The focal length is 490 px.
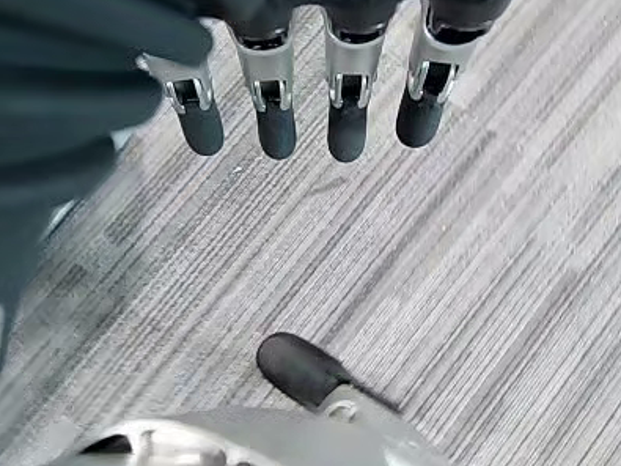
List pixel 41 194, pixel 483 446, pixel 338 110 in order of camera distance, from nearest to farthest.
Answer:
pixel 41 194 < pixel 338 110 < pixel 483 446

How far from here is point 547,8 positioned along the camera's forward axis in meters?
0.66

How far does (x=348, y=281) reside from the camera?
57.6 cm

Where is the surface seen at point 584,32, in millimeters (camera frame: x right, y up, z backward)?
(342, 249, -651)

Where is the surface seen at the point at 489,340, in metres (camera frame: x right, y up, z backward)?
(0.210, -0.127, -0.578)

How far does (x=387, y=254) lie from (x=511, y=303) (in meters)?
0.16

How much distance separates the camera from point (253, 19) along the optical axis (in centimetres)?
7.7

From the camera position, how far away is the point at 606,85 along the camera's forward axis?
2.093ft

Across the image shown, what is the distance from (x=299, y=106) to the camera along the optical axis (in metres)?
0.61

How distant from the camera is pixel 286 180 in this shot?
1.952 feet

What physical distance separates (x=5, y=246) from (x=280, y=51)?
9.6 cm

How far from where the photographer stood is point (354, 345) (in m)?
0.56

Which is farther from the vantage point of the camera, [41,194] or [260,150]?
[260,150]

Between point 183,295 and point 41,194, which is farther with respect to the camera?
point 183,295

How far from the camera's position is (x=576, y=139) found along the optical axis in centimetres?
62.5

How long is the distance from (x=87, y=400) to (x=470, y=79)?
0.59 metres

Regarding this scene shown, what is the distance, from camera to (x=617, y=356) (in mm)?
581

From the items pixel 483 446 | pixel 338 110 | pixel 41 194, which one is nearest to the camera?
pixel 41 194

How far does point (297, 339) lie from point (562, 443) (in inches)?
12.89

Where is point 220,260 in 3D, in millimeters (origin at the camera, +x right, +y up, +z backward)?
(-105, -32, -572)

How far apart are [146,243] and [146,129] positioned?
136 mm

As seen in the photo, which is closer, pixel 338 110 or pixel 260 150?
pixel 338 110

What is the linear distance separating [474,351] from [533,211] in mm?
184
